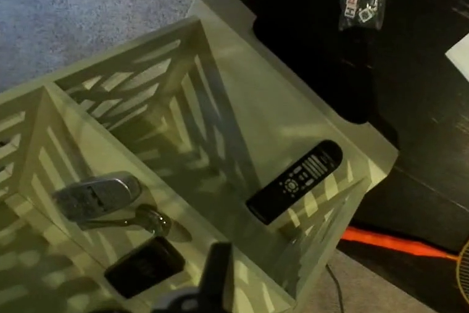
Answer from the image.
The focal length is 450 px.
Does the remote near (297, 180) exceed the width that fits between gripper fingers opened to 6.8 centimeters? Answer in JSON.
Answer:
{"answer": false}
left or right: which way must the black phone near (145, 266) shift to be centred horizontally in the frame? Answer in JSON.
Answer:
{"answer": "right"}
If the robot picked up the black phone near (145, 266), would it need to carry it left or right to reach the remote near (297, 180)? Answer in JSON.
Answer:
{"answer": "right"}
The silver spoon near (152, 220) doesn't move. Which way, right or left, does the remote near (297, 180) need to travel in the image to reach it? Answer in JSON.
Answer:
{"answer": "left"}
